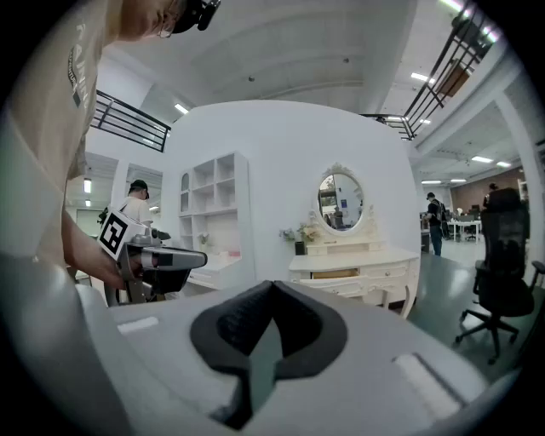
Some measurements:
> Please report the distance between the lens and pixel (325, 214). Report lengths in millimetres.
1274
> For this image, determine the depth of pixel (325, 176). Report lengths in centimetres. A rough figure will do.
124
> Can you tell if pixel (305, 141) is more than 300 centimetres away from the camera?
no
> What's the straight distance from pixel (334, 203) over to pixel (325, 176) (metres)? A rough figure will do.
0.29
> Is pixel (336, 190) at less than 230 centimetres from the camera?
yes
